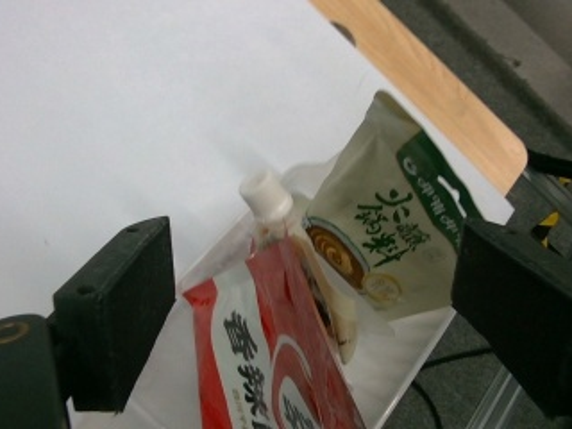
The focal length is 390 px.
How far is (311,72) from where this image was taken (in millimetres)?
373

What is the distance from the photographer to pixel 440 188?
0.669ft

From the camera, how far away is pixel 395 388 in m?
0.237

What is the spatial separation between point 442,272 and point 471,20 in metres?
1.357

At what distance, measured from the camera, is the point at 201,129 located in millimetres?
333

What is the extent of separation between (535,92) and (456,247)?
136.3 centimetres

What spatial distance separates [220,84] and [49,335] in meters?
0.316

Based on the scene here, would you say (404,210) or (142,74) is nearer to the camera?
(404,210)

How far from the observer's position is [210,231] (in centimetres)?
31.5

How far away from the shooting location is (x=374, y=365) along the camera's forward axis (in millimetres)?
283

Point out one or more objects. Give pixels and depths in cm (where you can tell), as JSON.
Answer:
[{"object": "beige pouch", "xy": [385, 233], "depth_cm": 26.3}, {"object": "red pouch", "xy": [277, 356]}]

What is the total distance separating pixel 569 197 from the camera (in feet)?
3.924

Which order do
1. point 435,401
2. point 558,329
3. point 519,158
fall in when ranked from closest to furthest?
point 558,329, point 519,158, point 435,401

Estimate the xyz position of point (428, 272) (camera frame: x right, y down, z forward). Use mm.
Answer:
(92, 37, 252)

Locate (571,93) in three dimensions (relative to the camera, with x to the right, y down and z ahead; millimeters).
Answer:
(971, -412, 1328)

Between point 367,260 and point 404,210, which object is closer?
point 404,210

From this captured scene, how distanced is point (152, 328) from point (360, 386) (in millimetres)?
234

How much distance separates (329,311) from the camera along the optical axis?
0.169 meters
